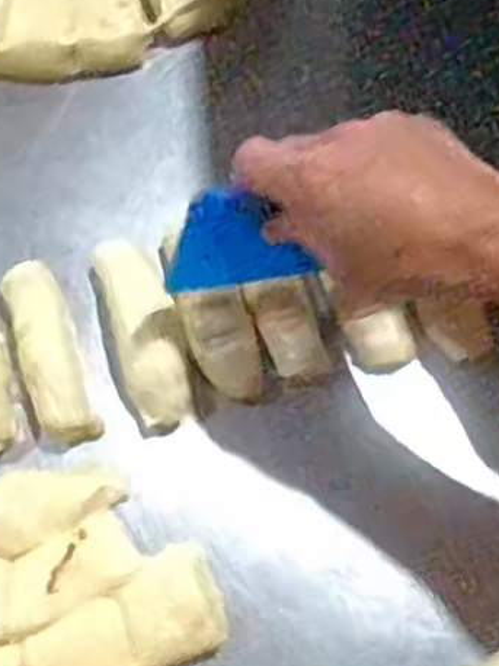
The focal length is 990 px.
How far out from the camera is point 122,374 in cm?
54.2

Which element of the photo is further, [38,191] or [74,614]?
[38,191]

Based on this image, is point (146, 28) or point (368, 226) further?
point (146, 28)

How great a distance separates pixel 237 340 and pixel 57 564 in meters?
0.156

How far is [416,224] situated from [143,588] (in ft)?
0.750

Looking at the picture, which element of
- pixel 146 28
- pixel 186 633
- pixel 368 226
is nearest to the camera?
pixel 368 226

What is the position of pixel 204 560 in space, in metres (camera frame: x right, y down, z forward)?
(-0.023, 0.119, 0.508)

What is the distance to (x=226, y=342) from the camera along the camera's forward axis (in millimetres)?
550

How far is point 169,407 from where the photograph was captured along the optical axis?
0.539m

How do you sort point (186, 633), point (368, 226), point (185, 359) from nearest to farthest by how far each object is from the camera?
point (368, 226)
point (186, 633)
point (185, 359)

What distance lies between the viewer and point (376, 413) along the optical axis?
560mm

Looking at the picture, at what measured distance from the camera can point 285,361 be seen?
556 millimetres

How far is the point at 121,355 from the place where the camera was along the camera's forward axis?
21.39 inches

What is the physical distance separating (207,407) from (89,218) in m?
0.135

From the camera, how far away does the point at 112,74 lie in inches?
23.84

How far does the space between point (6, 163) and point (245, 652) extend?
1.031 ft

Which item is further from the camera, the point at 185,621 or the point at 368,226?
the point at 185,621

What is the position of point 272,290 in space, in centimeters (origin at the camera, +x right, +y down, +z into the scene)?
(1.2, -2.3, 55.5)

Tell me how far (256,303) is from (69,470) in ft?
0.452

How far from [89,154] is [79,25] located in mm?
78

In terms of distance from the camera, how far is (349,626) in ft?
1.703

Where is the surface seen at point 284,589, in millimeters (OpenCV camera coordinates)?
(19, 137, 521)

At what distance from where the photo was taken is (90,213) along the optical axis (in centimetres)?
58.5
